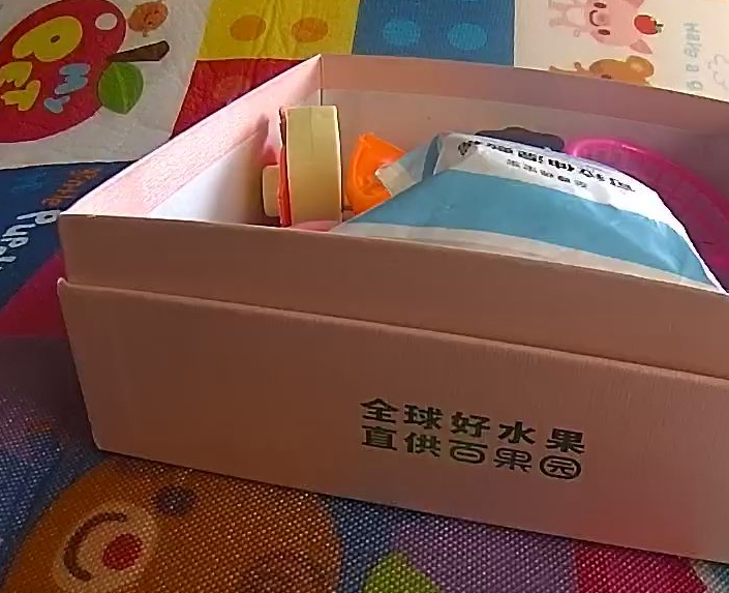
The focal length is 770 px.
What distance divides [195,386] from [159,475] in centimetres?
3.1

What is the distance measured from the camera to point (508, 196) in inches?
6.89

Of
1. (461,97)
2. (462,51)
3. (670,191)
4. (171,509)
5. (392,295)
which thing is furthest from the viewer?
(462,51)

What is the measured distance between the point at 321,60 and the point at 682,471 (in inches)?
9.53

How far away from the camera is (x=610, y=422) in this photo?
0.15 meters

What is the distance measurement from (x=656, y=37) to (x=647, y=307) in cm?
39.9

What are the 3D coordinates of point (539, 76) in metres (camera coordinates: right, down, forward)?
(0.073, -0.096, 0.314)

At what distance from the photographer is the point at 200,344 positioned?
171 millimetres

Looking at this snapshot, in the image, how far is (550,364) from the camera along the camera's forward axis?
150 millimetres

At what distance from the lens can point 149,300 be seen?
0.17 metres

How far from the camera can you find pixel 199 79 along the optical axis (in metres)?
0.47

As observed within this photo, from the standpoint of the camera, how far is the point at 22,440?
202 millimetres

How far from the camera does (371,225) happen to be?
0.18 meters

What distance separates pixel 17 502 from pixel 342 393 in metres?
0.09

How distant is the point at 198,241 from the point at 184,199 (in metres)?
0.07

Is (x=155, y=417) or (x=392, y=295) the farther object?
(x=155, y=417)

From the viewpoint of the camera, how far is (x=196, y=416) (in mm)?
181

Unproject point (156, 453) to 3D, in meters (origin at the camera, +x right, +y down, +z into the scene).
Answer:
(-0.054, 0.039, 0.192)

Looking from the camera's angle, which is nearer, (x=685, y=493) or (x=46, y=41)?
(x=685, y=493)

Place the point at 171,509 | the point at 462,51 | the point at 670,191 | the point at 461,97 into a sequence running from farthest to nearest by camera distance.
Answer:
the point at 462,51
the point at 461,97
the point at 670,191
the point at 171,509

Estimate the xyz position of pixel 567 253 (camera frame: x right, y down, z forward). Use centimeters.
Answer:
(4.4, -1.0, 16.6)

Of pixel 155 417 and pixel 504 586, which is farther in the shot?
pixel 155 417

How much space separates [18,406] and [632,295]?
0.581 feet
